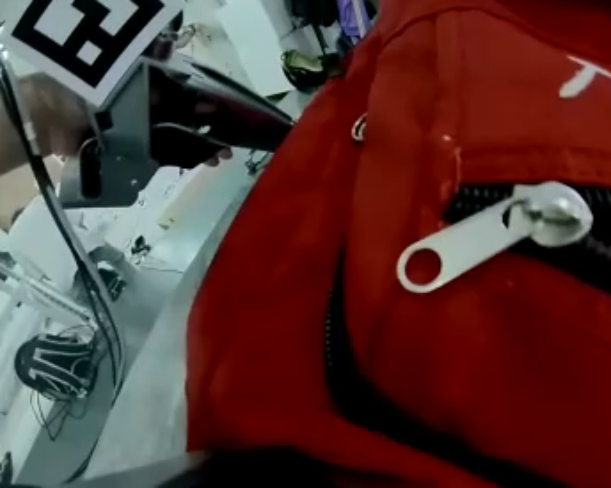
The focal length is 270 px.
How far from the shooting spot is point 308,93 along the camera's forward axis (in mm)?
2445

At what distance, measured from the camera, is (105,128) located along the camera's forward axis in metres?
0.144

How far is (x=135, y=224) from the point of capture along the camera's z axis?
2.603m

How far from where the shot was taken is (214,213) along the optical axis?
5.553ft

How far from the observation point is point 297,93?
2.545 metres
